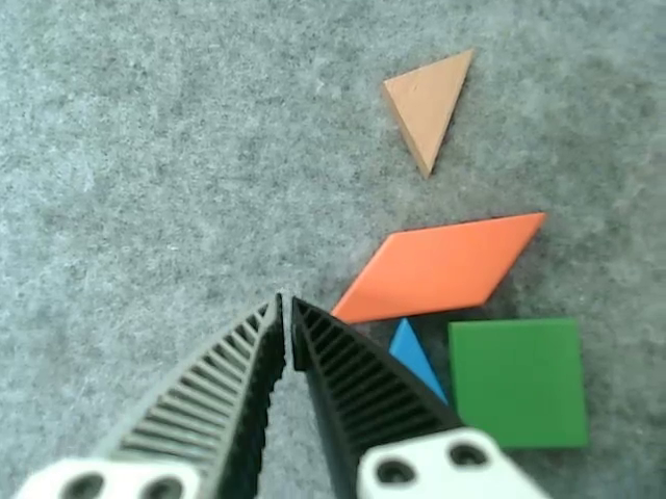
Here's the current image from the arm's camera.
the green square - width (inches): 1.4
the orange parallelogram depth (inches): 5.4
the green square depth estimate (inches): 5.3
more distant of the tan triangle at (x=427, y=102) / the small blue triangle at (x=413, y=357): tan triangle
